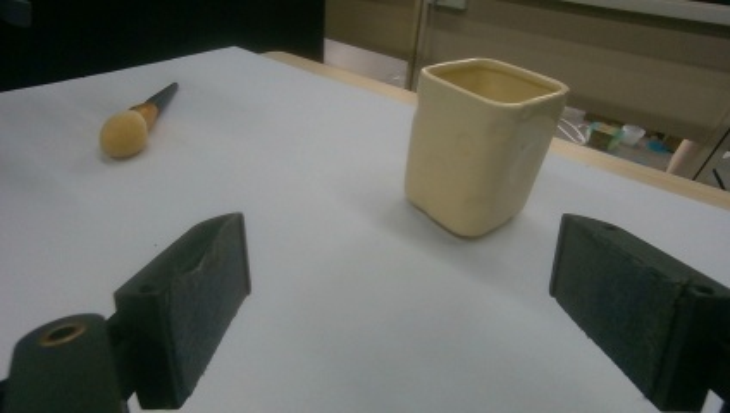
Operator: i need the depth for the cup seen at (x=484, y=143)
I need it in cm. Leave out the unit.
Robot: 23.3
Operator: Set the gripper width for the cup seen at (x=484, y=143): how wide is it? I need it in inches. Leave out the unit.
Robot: 3.8
